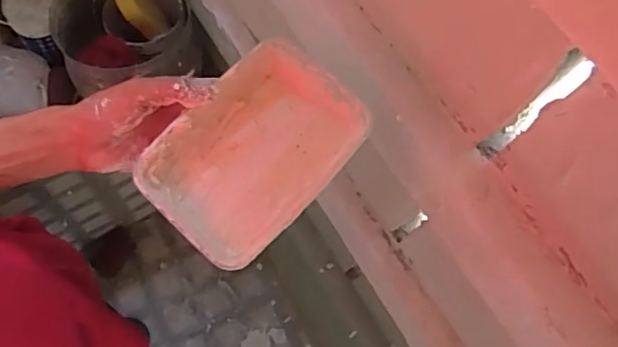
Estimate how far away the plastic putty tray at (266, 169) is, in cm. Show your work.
Opposite edges: (175, 228), (329, 74)
Physical size ≈ 17.3 cm
Size in pixels = √((329 − 175)² + (228 − 74)²) = 218 px
Focal length ≈ 560 px
Depth = focal length × physical size ÷ size in pixels = 560 × 17.3 ÷ 218 = 44.4 cm
